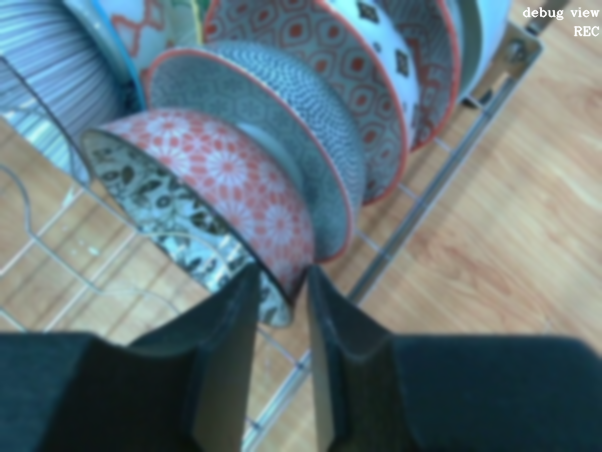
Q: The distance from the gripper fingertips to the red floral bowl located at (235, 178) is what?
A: 47 mm
